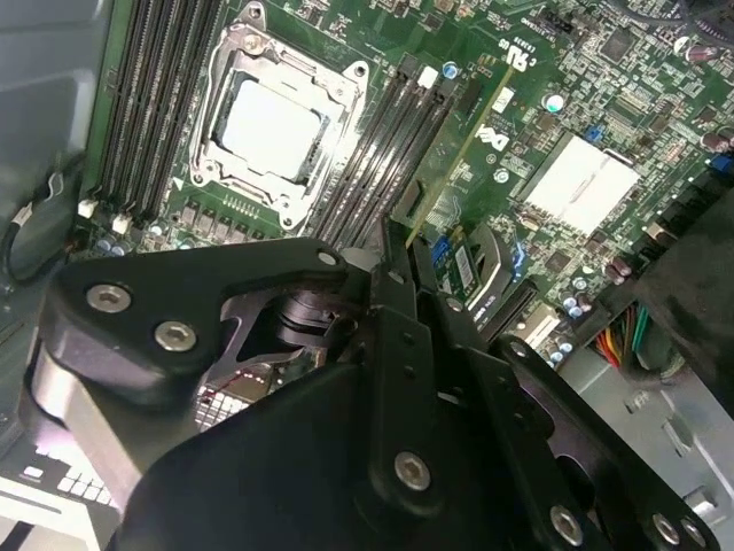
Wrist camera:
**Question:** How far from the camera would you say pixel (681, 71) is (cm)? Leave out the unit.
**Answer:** 21.6

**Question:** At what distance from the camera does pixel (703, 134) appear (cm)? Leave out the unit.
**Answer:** 23.0

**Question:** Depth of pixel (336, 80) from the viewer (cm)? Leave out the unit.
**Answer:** 22.4

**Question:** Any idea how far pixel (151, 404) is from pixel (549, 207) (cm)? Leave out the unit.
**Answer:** 22.7

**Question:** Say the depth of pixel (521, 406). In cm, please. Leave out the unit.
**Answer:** 8.9

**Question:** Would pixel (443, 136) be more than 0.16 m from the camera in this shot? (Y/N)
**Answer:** Y

